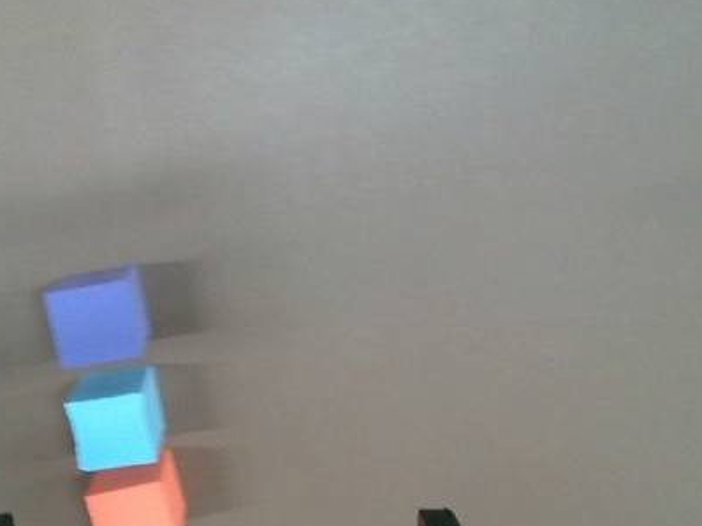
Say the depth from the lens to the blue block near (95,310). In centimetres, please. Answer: 49.8 cm
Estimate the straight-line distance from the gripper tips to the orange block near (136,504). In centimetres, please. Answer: 40.3 cm
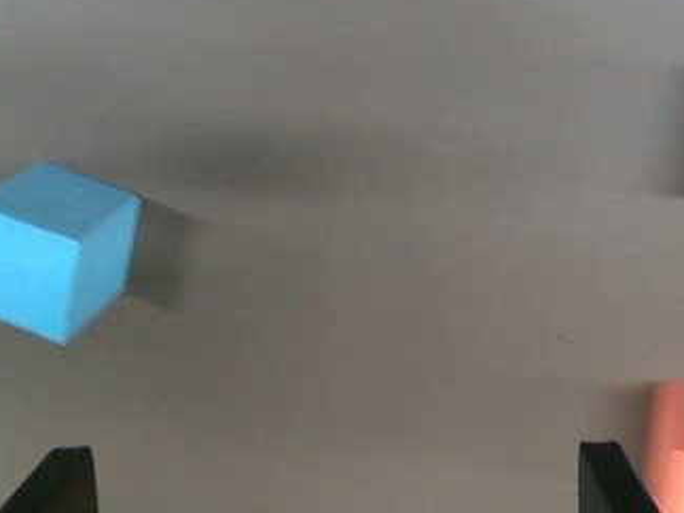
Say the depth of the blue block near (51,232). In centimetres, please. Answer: 39.2 cm
